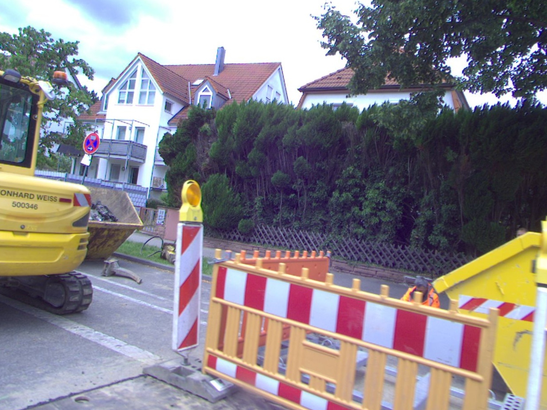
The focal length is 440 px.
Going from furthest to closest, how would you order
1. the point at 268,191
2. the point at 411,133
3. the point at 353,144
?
the point at 268,191
the point at 353,144
the point at 411,133

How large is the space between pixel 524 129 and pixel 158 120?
25.6 m

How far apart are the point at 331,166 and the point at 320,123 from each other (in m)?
1.20

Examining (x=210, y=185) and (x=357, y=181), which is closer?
(x=357, y=181)

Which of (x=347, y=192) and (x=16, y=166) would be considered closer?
(x=16, y=166)

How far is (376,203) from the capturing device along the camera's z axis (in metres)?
11.8

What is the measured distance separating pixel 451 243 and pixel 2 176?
977 centimetres

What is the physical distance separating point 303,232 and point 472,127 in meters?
5.31

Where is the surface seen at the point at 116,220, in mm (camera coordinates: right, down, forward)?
(-3382, 326, 9611)

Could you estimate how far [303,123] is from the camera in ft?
41.6

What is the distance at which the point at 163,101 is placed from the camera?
30.9 m

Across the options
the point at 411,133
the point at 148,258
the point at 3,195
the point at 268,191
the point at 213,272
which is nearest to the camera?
the point at 3,195

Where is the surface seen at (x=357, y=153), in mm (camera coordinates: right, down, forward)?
(2406, -1405, 12513)

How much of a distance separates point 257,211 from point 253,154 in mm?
1872

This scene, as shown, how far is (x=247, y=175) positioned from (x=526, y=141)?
7.57 metres

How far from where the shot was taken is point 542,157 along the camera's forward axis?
954 cm

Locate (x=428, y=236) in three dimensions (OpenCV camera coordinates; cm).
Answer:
(405, 80, 1139)

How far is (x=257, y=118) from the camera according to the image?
1318 cm

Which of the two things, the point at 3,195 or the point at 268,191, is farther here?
the point at 268,191

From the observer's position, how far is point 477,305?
14.3ft

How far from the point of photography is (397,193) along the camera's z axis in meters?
11.8

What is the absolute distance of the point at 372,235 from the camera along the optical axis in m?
12.0

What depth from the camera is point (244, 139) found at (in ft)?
43.2
